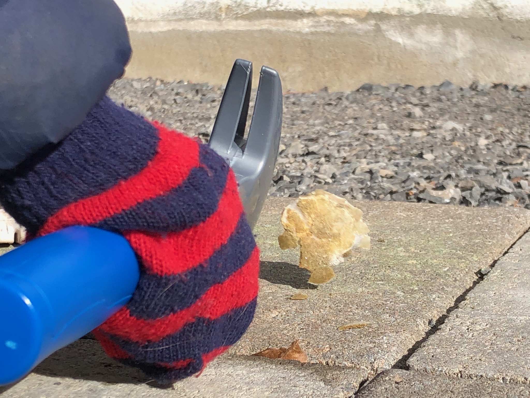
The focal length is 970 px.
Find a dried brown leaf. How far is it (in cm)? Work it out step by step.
Location: (285, 353)
Endpoints: (254, 354), (304, 353)
Size in the image = √((304 - 254)² + (354 - 353)²) = 50 px
Real size ≈ 2.4 cm
Distance = focal length · real size / size in the image = 970 · 2.4 / 50 = 46.6 cm
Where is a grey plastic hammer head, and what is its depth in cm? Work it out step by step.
Location: (258, 137)
Endpoints: (250, 62), (251, 226)
Size in the image = √((251 - 250)² + (226 - 62)²) = 164 px
Real size ≈ 8.0 cm
Distance = focal length · real size / size in the image = 970 · 8.0 / 164 = 47.3 cm
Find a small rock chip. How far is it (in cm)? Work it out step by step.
Location: (353, 326)
Endpoints: (336, 328), (369, 323)
Size in the image = √((369 - 336)² + (328 - 323)²) = 33 px
Real size ≈ 1.6 cm
Distance = focal length · real size / size in the image = 970 · 1.6 / 33 = 47.0 cm
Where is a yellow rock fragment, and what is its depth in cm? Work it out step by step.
Location: (323, 232)
Endpoints: (304, 196), (339, 262)
Size in the image = √((339 - 304)² + (262 - 196)²) = 75 px
Real size ≈ 4.1 cm
Distance = focal length · real size / size in the image = 970 · 4.1 / 75 = 53.0 cm
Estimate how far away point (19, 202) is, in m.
0.367
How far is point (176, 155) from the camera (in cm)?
36.7
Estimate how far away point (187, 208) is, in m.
0.364
